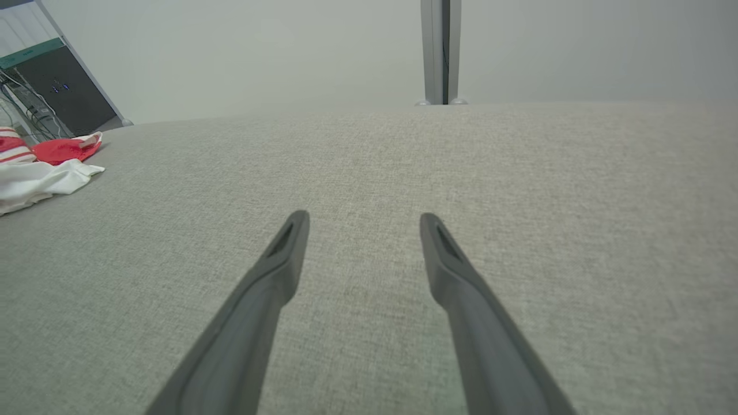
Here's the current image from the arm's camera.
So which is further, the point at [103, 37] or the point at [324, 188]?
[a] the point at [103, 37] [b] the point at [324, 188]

[a] the point at [103, 37]

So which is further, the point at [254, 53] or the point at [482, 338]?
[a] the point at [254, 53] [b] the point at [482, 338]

[a] the point at [254, 53]

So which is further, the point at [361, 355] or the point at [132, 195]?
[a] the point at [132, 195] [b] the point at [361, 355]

[a] the point at [132, 195]

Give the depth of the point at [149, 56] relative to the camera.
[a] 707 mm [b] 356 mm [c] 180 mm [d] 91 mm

[a] 707 mm

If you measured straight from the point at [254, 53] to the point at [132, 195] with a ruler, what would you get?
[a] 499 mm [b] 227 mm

[a] 499 mm

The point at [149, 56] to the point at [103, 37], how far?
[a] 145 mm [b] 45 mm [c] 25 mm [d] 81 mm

[a] 145 mm

